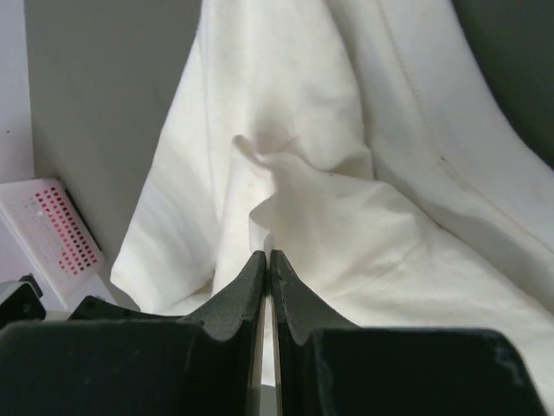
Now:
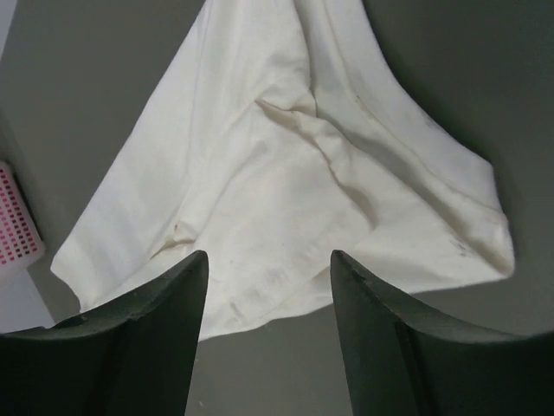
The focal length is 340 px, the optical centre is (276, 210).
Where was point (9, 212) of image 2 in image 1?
[67, 228]
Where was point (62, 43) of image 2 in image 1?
[73, 65]
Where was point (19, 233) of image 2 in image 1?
[78, 247]
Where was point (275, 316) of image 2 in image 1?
hidden
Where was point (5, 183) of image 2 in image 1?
[59, 200]
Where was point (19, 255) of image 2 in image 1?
[81, 268]
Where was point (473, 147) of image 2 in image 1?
out of view
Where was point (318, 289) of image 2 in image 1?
hidden
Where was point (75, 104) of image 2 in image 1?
[98, 130]
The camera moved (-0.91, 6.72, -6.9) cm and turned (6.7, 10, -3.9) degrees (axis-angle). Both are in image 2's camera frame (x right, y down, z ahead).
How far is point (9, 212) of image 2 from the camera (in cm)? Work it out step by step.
Same point in image 1: (67, 228)
Lens distortion: small
With the camera's turn undone = (67, 228) rotated by (-6.7, -10, 3.9) degrees = (-31, 255)
Shift in y = 255 − 212 = 43 px
Pixels from centre = 255 − 210 = 45 px
Depth = (focal length × move down − pixels from centre × move ahead) ÷ shift = (340 × 6.72 − 45 × (-6.9)) ÷ 43 = (2284.8 − (-310.5)) ÷ 43 = 2595.3 ÷ 43 = 60.4 cm
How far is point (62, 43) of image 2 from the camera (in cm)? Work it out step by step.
Same point in image 1: (73, 65)
Lens distortion: small
With the camera's turn undone = (73, 65) rotated by (-6.7, -10, 3.9) degrees = (5, 79)
Shift in x = 5 − 62 = -57 px
Pixels from centre = 5 − 276 = -271 px
Depth = (focal length × move right − pixels from centre × move ahead) ÷ shift = (340 × (-0.91) − (-271) × (-6.9)) ÷ (-57) = (-309.4 − 1869.9) ÷ (-57) = -2179.3 ÷ (-57) = 38.2 cm
